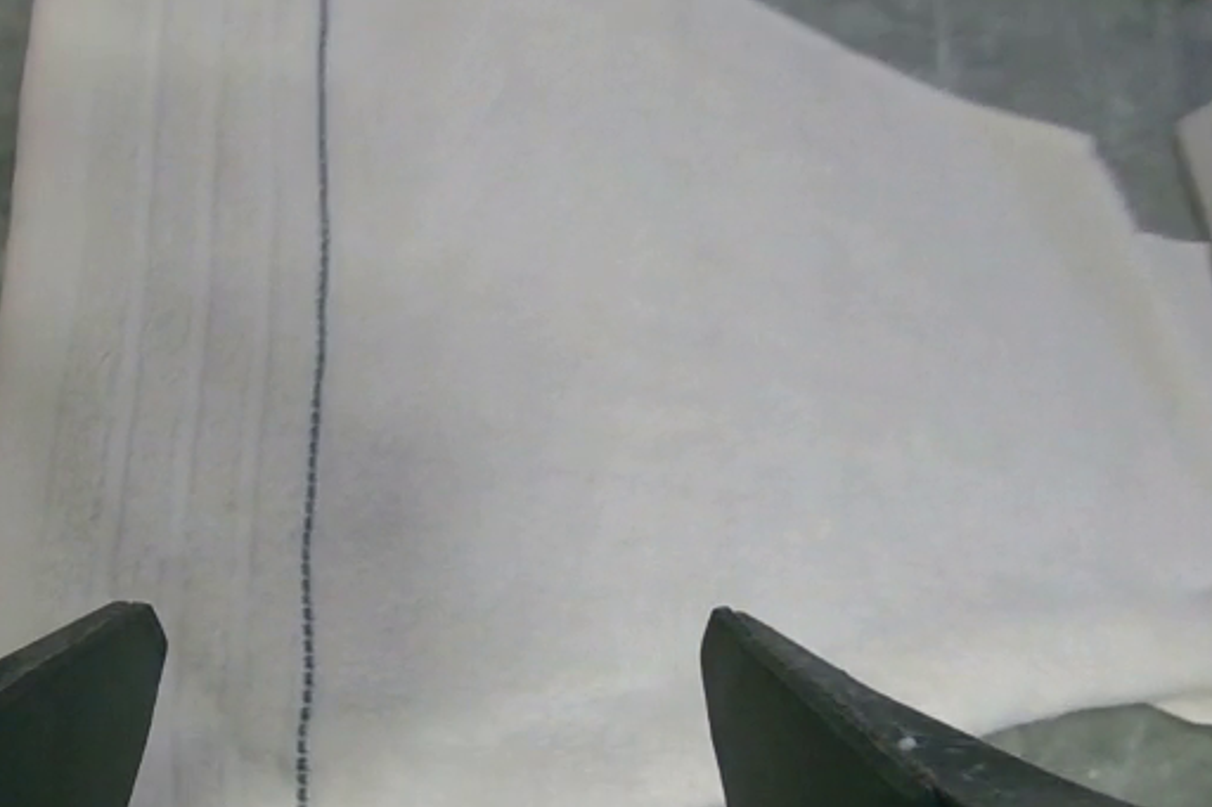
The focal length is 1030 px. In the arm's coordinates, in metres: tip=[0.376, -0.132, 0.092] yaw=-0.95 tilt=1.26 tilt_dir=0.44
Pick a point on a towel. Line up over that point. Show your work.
Towel: at (557, 320)
Going straight down, the gripper lands at: (243, 699)
Error right in the image ≈ 0.081 m
Error up in the image ≈ 0.114 m
Image right, in the arm's axes = (cos(yaw), sin(yaw)) = (cos(-0.95), sin(-0.95)) = (0.582, -0.813)
Image up, in the arm's axes = (-sin(yaw), cos(yaw)) = (0.813, 0.582)
Move = error right · image right + error up · image up = 0.081 · (0.582, -0.813) + 0.114 · (0.813, 0.582) = (0.140, 0.000) m
New position = tip + move = (0.376, -0.132) + (0.140, 0.000) = (0.516, -0.132) m
Length of the move = √(0.140² + 0.000²) = 0.140 m
Lined up before the move (within 0.02 m)? 0.140 ≥ 0.02, so no
